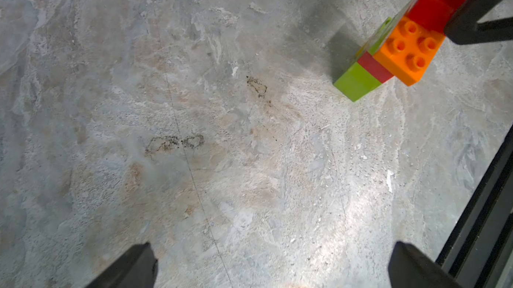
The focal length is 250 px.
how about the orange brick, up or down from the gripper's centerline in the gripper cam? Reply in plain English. In the wrist camera image, pointing straight at the orange brick requires the gripper to move up.
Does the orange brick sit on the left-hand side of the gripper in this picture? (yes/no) No.
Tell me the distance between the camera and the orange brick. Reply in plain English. From the lens, the orange brick is about 6.6 inches away.
